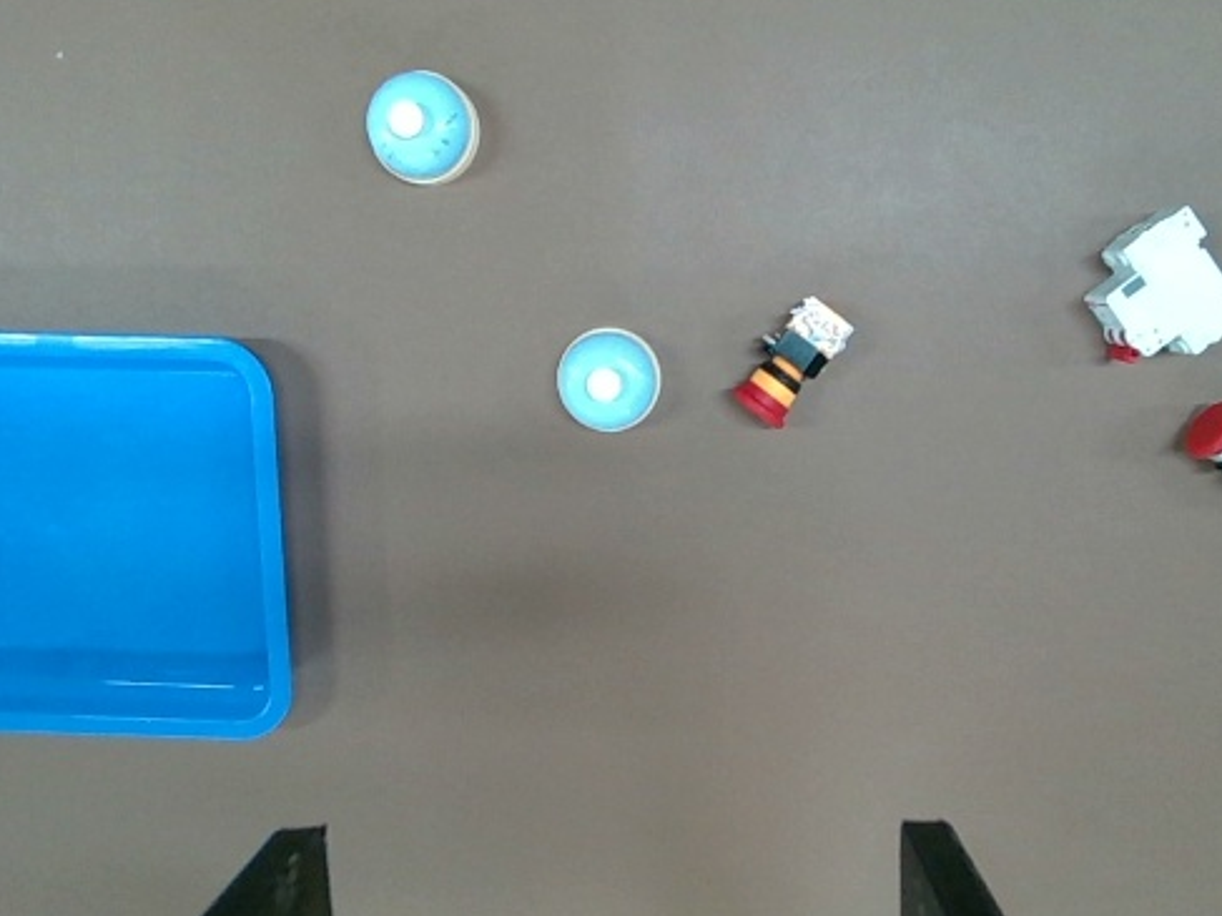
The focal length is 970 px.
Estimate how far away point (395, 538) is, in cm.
63.7
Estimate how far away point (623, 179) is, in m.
0.587
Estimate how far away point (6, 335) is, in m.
0.592
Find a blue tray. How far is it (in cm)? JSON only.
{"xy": [79, 508], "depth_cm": 63.6}
